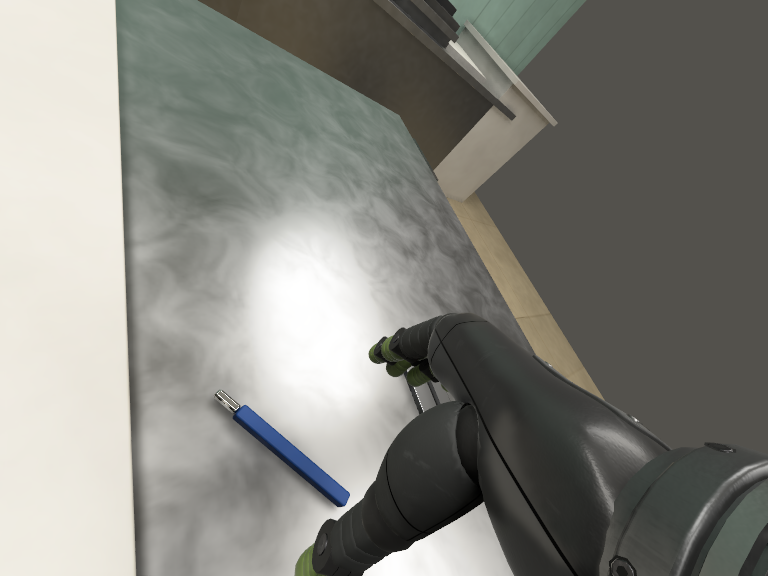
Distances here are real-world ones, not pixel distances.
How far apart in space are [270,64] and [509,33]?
3262 mm

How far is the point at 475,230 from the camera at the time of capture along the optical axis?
3297 mm

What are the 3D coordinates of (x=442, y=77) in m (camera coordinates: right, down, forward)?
(0.391, -1.407, 2.055)

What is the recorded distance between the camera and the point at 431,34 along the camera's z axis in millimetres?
1869

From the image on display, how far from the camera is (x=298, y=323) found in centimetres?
29.5

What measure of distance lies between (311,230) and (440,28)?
6.994 ft

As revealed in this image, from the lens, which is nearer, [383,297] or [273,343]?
[273,343]

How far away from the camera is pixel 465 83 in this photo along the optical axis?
2.158 m

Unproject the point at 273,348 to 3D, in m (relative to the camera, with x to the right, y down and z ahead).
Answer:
(-0.096, 0.052, 0.266)

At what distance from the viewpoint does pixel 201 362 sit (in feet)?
0.744

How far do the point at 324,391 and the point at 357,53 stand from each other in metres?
2.042

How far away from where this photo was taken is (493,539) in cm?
29.9

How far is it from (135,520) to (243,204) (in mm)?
272

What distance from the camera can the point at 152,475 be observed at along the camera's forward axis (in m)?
0.180

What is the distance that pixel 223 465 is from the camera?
0.203 metres

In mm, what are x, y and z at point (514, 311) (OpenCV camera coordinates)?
(1191, 215, 2807)

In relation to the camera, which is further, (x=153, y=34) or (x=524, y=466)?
(x=153, y=34)

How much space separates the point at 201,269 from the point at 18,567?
19.0 cm

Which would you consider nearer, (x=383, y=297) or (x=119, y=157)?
(x=119, y=157)

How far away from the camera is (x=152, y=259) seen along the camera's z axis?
244mm

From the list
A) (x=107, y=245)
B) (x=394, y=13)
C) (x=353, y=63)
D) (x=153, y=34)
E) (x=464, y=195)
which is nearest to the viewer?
(x=107, y=245)

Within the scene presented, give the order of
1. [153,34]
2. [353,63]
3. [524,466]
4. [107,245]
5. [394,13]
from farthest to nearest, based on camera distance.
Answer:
[353,63], [394,13], [153,34], [107,245], [524,466]

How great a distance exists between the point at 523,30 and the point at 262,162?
358.6 centimetres
